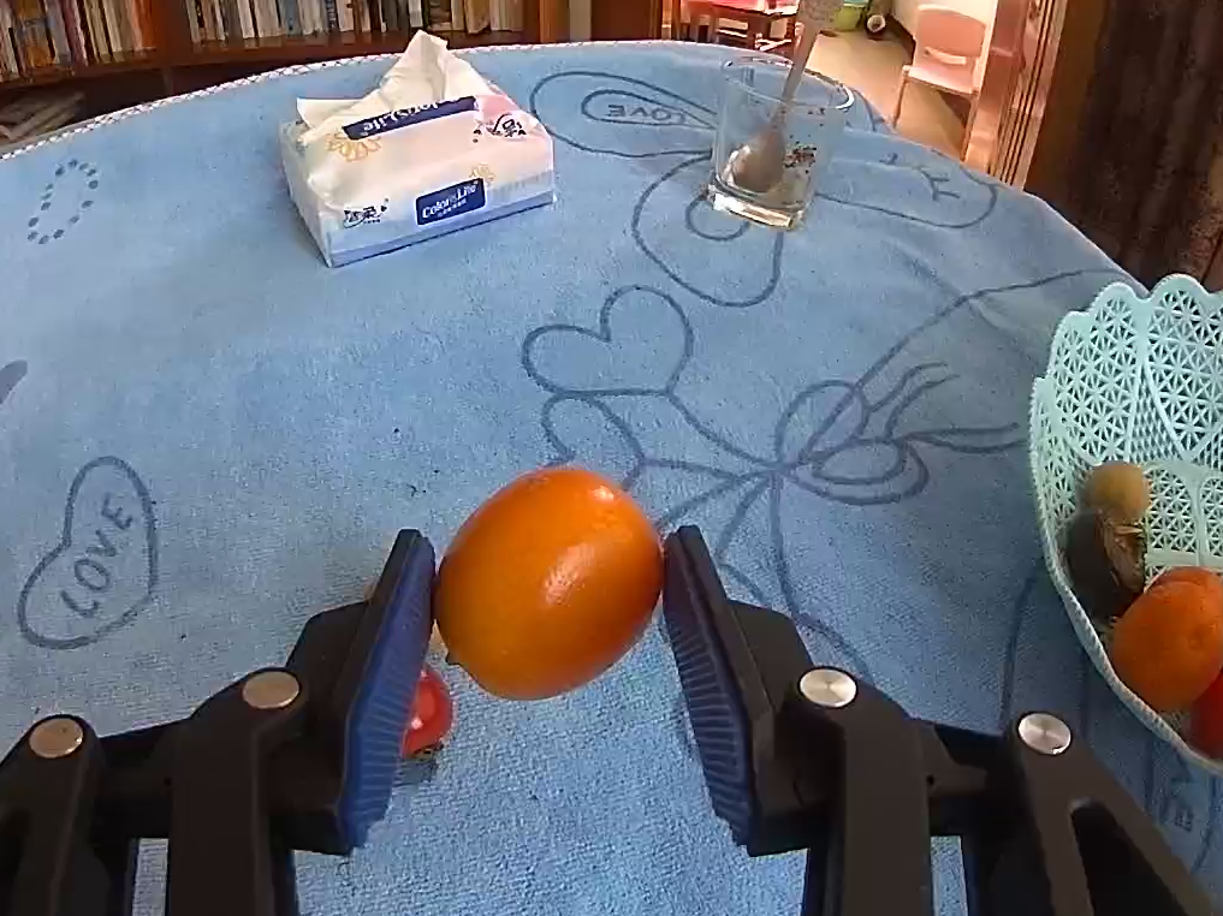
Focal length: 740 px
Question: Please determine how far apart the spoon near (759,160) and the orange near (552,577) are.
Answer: Approximately 0.303 meters.

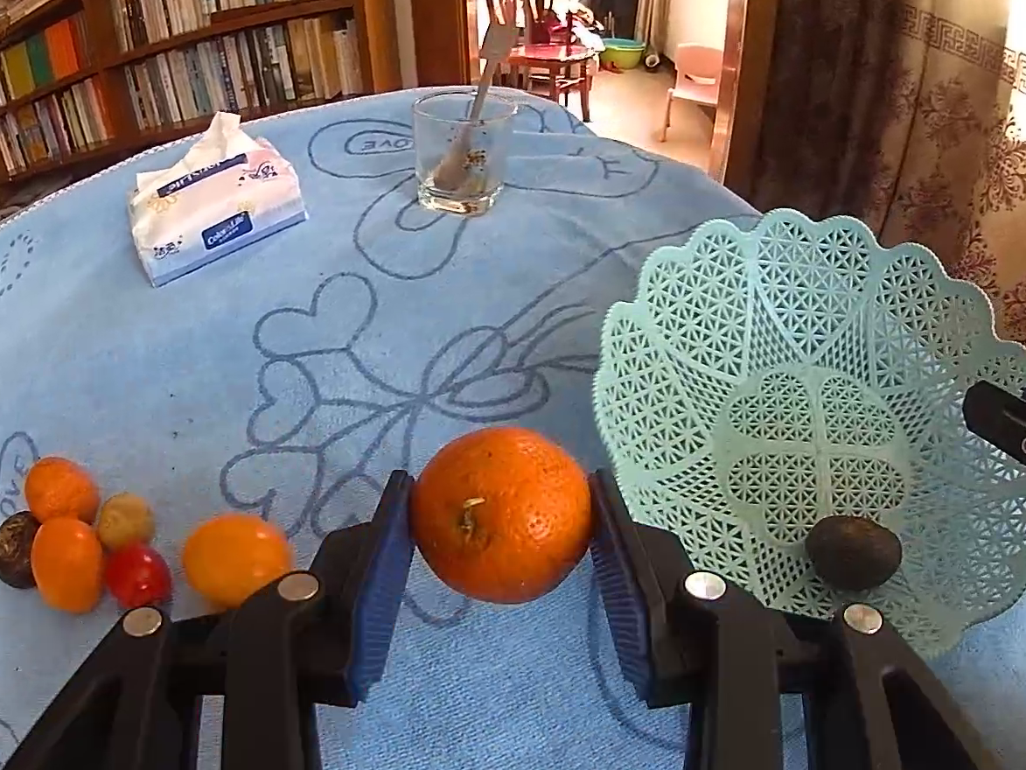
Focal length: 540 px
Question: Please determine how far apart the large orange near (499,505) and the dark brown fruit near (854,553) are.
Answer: Approximately 0.147 meters.

